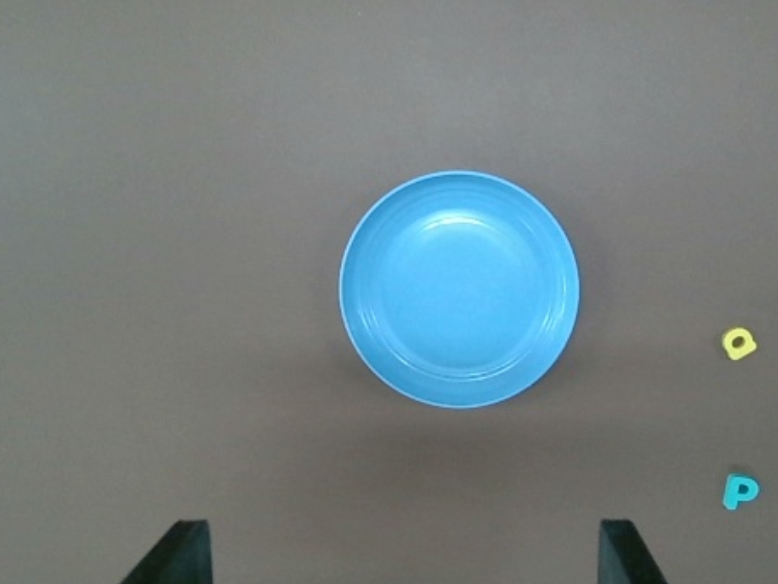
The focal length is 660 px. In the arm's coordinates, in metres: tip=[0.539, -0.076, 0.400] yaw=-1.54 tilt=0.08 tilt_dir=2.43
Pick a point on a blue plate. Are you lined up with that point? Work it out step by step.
Blue plate: pixel (461, 274)
Spot straight below the gripper: (461, 290)
Gap right in the image ~ -0.001 m
Gap up in the image ~ 0.014 m
Image right, in the arm's axes = (cos(yaw), sin(yaw)) = (cos(-1.54), sin(-1.54)) = (0.031, -1.000)
Image up, in the arm's axes = (-sin(yaw), cos(yaw)) = (1.000, 0.031)
Move = gap right * image right + gap up * image up = -0.001 * (0.031, -1.000) + 0.014 * (1.000, 0.031) = (0.014, 0.001) m
Target = tip + move = (0.539, -0.076) + (0.014, 0.001) = (0.553, -0.075) m
Distance to move = sqrt(0.014**2 + 0.001**2) = 0.014 m
Lined up (within 0.02 m)? 0.014 < 0.02, so yes
